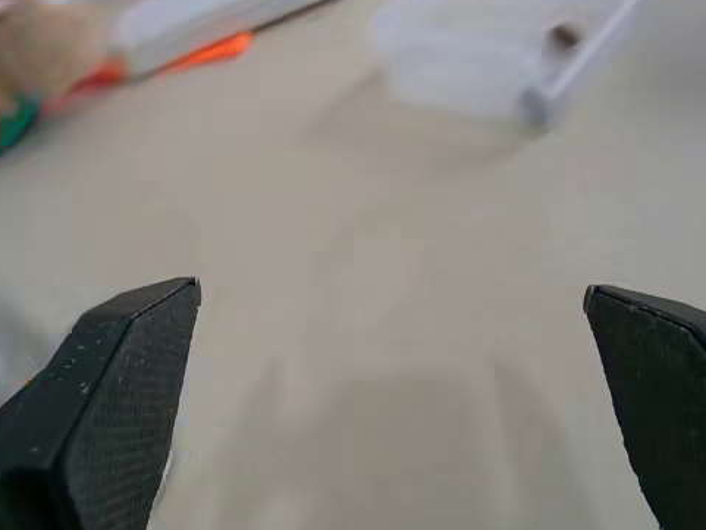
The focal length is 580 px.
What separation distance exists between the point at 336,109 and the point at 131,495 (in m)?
0.270

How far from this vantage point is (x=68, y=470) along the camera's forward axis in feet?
0.188

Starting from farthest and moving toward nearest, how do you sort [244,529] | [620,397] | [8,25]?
[8,25] → [244,529] → [620,397]

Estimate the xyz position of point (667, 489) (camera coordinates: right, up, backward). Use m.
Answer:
(0.043, -0.031, -0.078)

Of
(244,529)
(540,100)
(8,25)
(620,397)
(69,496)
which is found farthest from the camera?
(8,25)

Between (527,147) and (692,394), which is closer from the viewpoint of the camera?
(692,394)

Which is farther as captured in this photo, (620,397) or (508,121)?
(508,121)

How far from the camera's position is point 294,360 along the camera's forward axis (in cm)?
20.3

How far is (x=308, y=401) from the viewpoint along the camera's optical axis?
0.189 meters

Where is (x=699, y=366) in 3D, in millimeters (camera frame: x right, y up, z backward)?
(42, -12, -70)

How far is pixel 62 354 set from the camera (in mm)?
68

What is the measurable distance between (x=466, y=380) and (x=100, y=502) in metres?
0.130

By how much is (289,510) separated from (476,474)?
0.054 metres

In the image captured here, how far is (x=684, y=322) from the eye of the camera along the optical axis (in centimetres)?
7.5

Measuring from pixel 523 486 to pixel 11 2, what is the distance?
1.251 ft

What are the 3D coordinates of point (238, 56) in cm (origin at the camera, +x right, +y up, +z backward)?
(-8.1, 14.9, -41.2)

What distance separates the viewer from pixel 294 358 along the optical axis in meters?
0.203

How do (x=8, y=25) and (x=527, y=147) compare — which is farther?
(x=8, y=25)

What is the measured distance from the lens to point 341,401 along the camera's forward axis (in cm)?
18.6

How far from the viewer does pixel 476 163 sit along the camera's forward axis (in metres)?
0.250

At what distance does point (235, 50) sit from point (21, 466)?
39.0 cm

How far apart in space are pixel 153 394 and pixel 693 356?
70 mm

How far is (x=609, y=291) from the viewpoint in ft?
0.314
